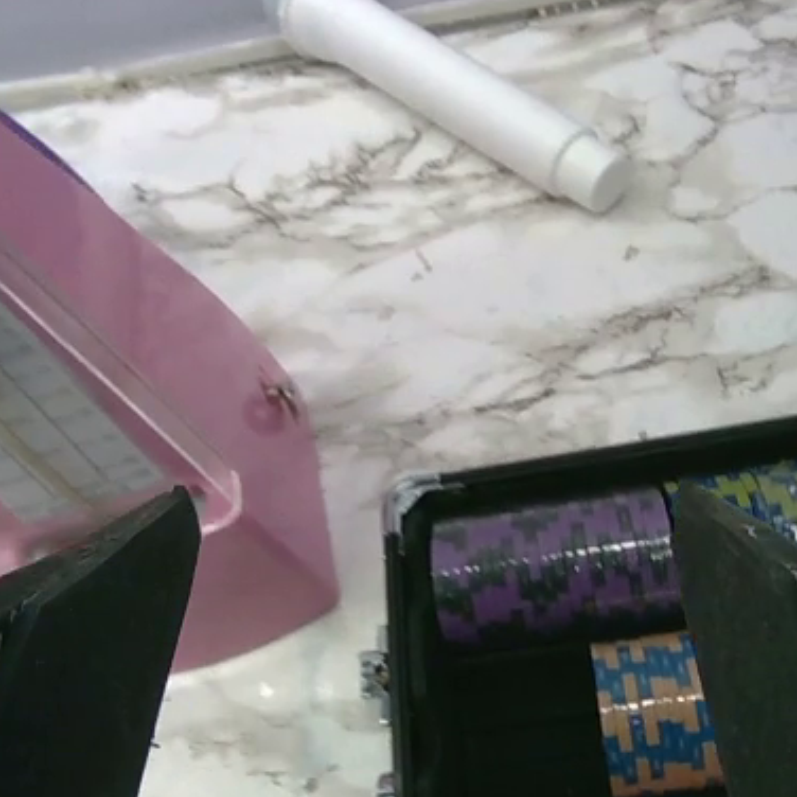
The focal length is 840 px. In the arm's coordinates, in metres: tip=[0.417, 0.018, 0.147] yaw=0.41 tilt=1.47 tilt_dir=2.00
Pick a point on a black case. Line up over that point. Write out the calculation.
Black case: at (499, 768)
Where the gripper would land: (511, 671)
Error right in the picture ~ -0.005 m
Error up in the picture ~ -0.024 m
Picture right, in the arm's axes = (cos(yaw), sin(yaw)) = (cos(0.41), sin(0.41)) = (0.917, 0.399)
Picture up, in the arm's axes = (-sin(yaw), cos(yaw)) = (-0.399, 0.917)
Move = error right * picture right + error up * picture up = -0.005 * (0.917, 0.399) + (-0.024) * (-0.399, 0.917) = (0.005, -0.024) m
Target = tip + move = (0.417, 0.018) + (0.005, -0.024) = (0.422, -0.006) m
Distance to move = sqrt(0.005**2 + (-0.024)**2) = 0.025 m
Lined up already (within 0.02 m)? 0.025 >= 0.02, so no
